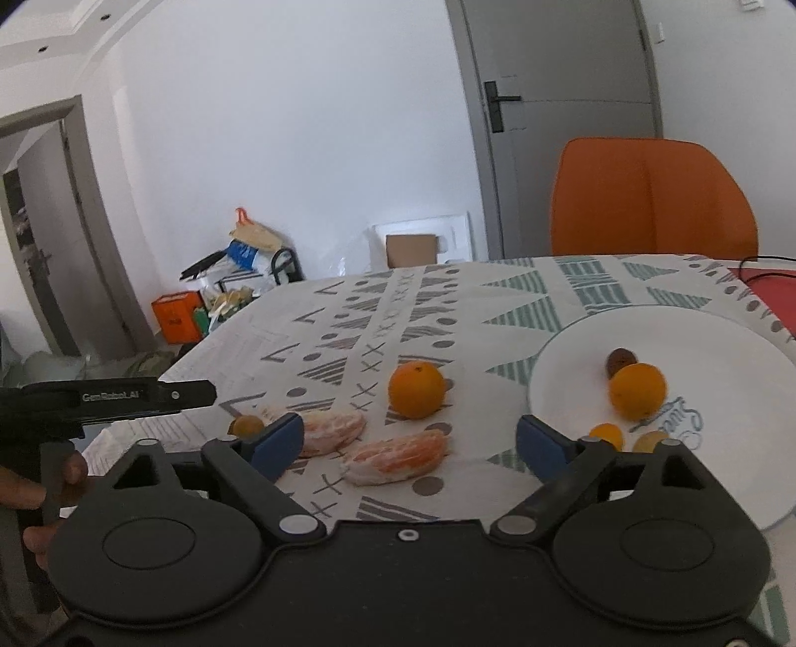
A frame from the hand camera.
Operator: gripper aperture needed for the whole orange, in m? Just the number.
Robot: 0.042
Operator: Report the depth value at the white plate. Use m. Just the number.
Robot: 0.251
Operator: hey which is further back, the orange chair or the brown fruit
Robot: orange chair
Operator: depth of the whole orange
Use m. Just the number.
Robot: 0.253
